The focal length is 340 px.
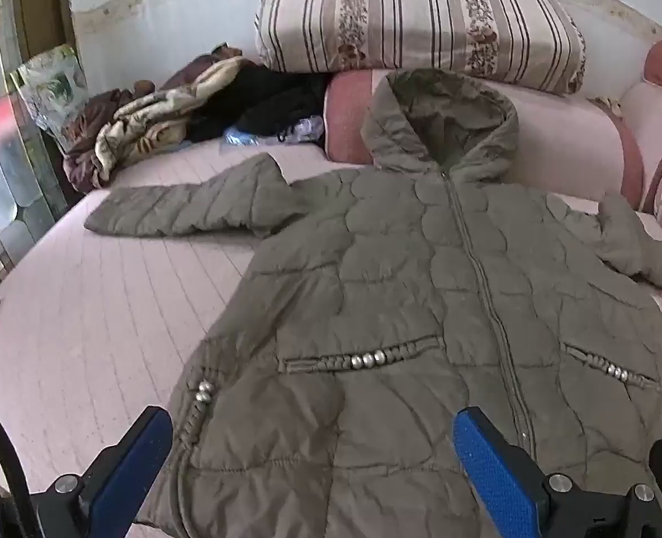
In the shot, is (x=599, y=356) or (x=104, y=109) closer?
(x=599, y=356)

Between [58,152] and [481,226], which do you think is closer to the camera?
[481,226]

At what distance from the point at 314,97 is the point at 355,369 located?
2.326ft

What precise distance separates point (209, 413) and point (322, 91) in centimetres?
75.6

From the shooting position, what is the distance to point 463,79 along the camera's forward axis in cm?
57.1

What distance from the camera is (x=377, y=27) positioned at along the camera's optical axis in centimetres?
60.2

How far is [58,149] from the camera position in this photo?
77.0 centimetres

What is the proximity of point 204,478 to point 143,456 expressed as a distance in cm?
11.9

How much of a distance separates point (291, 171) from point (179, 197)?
0.22m

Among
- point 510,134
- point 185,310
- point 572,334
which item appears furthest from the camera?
point 510,134

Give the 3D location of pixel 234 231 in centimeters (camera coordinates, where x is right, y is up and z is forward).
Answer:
(-13.1, 5.4, 45.9)

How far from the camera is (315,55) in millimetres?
677

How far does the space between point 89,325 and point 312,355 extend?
0.27 metres

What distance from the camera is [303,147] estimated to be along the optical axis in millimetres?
734

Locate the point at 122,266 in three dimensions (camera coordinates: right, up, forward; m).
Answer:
(-0.282, 0.011, 0.407)

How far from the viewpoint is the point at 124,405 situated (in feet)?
0.78

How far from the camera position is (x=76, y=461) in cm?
18.9

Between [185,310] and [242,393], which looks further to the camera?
[185,310]

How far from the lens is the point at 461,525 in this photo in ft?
0.47

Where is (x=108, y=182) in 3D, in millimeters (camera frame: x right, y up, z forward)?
(-496, 214, 647)

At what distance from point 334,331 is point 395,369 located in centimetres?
6.0

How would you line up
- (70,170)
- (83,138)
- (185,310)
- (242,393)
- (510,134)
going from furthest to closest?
(83,138) → (70,170) → (510,134) → (185,310) → (242,393)

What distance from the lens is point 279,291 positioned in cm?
30.7
